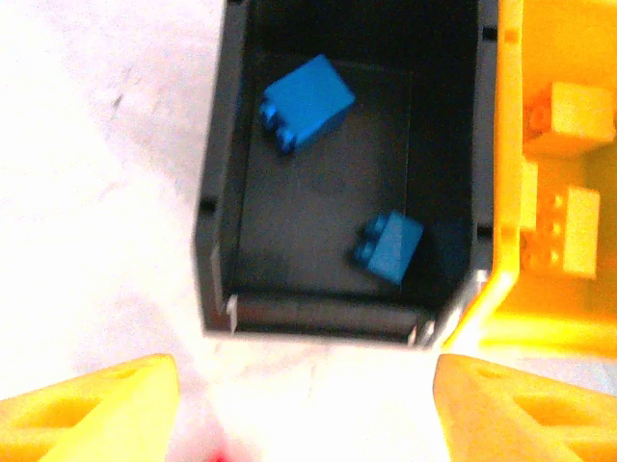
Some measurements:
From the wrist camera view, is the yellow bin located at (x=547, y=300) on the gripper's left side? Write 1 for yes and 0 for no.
0

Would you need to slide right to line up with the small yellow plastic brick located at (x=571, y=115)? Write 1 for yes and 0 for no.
1

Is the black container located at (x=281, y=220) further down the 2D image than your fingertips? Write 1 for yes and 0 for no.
0

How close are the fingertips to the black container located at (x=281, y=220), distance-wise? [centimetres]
13.9 cm

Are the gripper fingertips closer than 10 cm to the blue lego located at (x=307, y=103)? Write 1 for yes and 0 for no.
0

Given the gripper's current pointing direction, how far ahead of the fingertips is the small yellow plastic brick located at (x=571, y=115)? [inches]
6.2 in

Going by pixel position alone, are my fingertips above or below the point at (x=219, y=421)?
above

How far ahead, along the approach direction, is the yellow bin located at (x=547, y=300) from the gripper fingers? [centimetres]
12.3 cm

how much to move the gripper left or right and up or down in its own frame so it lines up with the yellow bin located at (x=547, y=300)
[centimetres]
right 15.2 cm / down 6.9 cm

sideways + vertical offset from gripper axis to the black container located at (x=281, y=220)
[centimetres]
left 1.3 cm / down 2.0 cm

